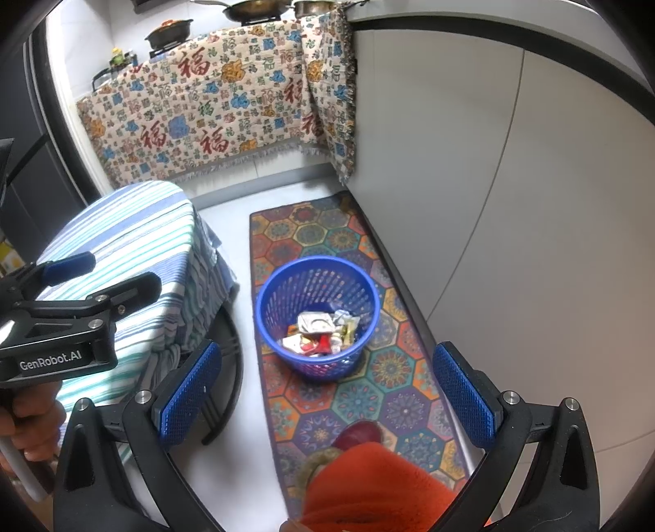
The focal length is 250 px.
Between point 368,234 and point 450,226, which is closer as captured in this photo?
point 450,226

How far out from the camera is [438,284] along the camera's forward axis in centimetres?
48.0

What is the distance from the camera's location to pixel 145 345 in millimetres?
275

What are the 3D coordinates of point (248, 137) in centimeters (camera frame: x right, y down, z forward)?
(-31.4, -54.9, 91.1)

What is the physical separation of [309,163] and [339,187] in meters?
0.18

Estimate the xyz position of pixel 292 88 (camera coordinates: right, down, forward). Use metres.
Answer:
(-0.123, -0.706, 0.792)

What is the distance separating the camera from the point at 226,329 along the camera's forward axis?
74.1 centimetres

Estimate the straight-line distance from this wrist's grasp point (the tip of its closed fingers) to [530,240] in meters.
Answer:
0.27

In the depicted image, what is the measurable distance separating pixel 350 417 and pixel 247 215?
3.023 feet

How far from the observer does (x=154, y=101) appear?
64.2 centimetres

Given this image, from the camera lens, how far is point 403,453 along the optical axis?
478 millimetres

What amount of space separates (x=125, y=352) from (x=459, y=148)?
0.56 m

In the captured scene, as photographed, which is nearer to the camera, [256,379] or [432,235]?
[432,235]

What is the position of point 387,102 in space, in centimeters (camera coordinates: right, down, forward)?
(14.1, -37.2, 46.0)

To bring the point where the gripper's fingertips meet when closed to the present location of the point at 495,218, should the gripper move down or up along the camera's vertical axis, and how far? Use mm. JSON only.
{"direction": "up", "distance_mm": 105}

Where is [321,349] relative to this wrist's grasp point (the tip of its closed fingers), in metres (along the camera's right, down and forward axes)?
(-0.009, 0.162, 0.476)

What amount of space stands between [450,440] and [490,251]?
0.51m

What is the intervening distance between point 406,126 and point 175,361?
60.9 centimetres

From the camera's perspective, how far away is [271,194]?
1.18 metres

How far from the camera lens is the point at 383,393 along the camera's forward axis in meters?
0.59

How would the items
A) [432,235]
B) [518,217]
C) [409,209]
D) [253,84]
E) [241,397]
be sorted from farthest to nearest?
[253,84] > [241,397] > [409,209] > [432,235] > [518,217]

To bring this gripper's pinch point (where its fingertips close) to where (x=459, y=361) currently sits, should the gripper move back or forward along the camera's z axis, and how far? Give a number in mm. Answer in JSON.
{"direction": "back", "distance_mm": 46}

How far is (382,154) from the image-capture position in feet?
1.91

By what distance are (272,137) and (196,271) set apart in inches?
30.34

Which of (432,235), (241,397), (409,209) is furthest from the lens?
(241,397)

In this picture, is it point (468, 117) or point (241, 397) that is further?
point (241, 397)

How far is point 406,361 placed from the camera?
638 mm
